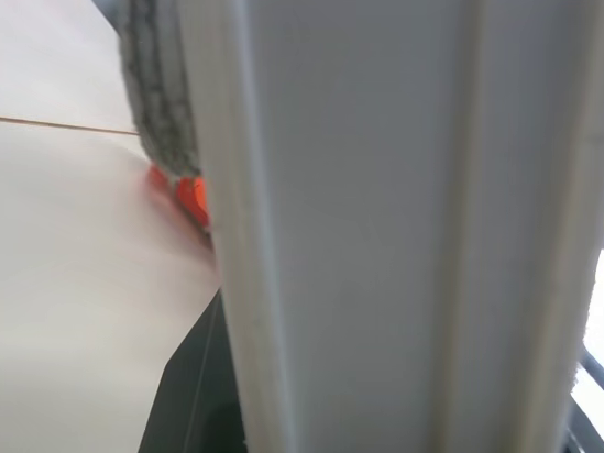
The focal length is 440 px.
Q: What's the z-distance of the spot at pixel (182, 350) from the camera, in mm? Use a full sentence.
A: In this image, the depth of the spot at pixel (182, 350) is roughly 62 mm.
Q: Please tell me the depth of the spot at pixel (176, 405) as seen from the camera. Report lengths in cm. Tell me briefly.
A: The spot at pixel (176, 405) sits 5.6 cm from the camera.
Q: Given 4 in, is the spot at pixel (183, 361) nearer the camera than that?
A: Yes.
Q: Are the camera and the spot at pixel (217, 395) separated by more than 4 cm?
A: Yes.
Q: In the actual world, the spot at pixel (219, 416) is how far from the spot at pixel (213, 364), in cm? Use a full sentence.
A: Measured in 3D, the distance from the spot at pixel (219, 416) to the spot at pixel (213, 364) is 0.7 cm.
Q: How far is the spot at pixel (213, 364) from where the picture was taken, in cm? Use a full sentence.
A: The distance between the lens and the spot at pixel (213, 364) is 5.9 cm.
